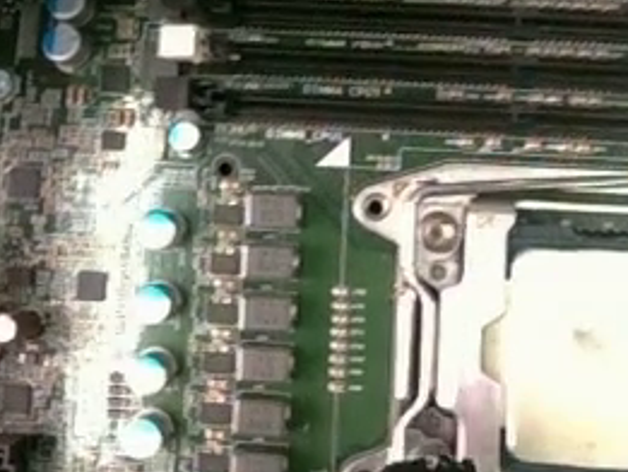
camera to the cpu cover at (612, 196) distance pls
I need it in millimeters.
196mm
camera to the spot at (314, 249) distance pls
I need it in millimeters.
201mm
camera to the spot at (528, 198) distance pls
I need it in millimeters.
197mm
camera to the spot at (205, 246) distance pls
I need it in millimeters.
202mm
camera to the spot at (294, 463) distance pls
I need it in millimeters.
201mm
camera to the spot at (395, 128) distance pls
I need it in millimeters.
200mm
